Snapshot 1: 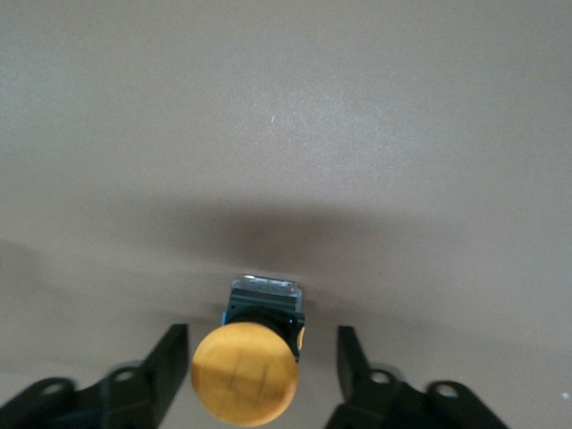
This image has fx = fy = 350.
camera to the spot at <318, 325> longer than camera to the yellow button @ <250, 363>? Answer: yes
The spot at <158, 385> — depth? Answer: 120 mm
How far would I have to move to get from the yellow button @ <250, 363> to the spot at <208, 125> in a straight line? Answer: 126 mm
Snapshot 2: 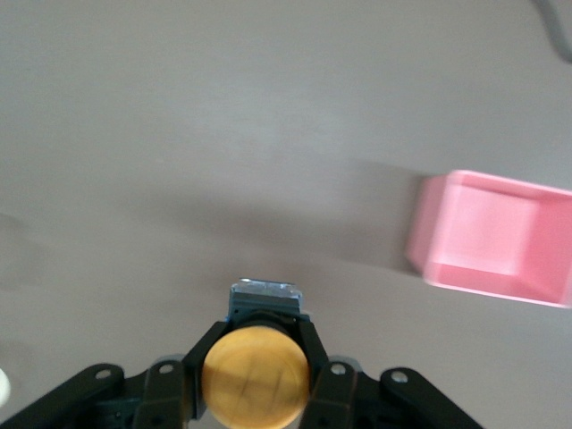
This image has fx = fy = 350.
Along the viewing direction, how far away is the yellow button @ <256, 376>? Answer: 122 mm
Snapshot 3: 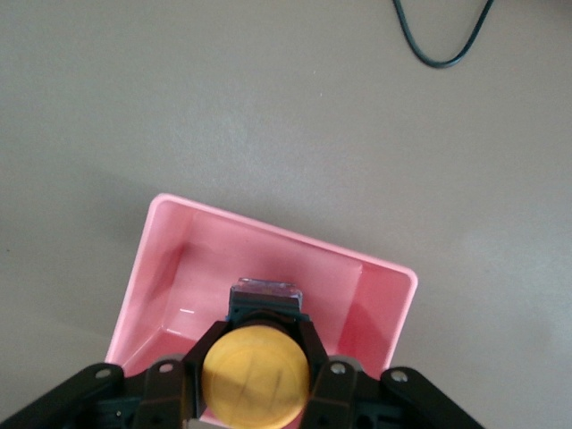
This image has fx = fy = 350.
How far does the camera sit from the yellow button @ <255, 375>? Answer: 122 mm
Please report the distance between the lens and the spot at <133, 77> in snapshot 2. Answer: 344 mm
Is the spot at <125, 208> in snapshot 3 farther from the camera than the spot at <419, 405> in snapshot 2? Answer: yes
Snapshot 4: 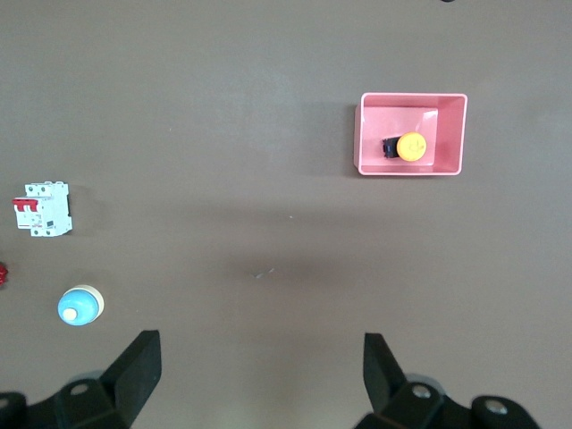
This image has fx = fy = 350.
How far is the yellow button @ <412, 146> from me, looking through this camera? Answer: 460 mm
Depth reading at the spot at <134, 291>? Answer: 578 mm
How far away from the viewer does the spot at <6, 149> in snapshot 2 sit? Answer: 347 mm
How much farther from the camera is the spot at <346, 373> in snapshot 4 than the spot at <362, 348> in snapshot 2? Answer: 217 mm
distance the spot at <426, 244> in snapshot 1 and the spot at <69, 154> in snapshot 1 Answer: 207 mm
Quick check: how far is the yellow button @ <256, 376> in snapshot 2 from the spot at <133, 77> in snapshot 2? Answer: 329 mm
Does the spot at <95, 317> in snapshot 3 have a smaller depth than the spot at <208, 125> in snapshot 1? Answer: no
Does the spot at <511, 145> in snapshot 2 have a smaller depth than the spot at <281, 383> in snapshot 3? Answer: no
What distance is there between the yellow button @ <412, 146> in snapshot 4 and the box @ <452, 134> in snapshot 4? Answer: 89 mm
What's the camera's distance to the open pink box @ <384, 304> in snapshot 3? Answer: 212 mm
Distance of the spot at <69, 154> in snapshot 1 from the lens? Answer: 194 mm
